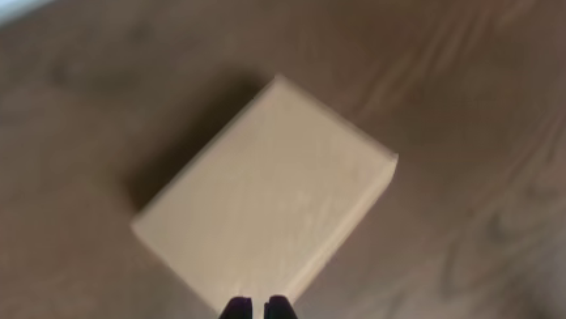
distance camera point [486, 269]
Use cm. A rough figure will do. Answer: Around 50 cm.
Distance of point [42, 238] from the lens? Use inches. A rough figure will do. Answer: Around 17 in.
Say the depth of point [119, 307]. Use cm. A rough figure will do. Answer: Around 42 cm.
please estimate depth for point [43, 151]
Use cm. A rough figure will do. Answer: Around 46 cm.
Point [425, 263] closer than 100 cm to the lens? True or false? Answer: True.
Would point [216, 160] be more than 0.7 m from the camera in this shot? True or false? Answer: False.
